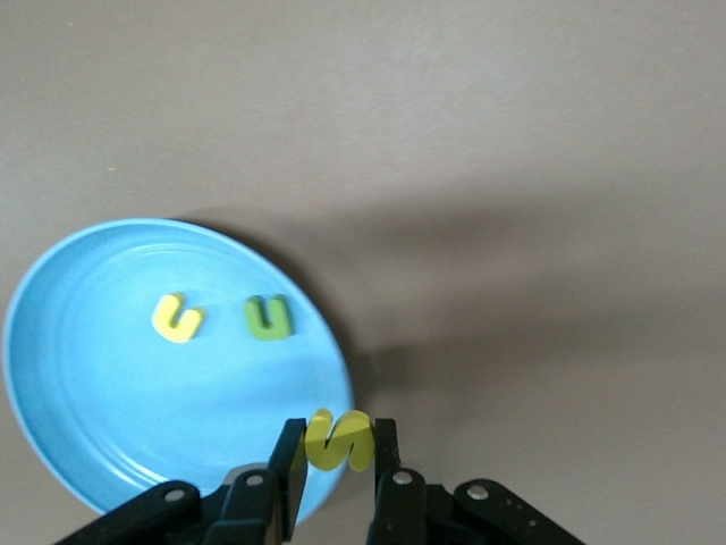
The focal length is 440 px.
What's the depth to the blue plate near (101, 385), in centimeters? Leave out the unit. 26.5
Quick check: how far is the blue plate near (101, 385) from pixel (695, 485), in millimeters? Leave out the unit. 343
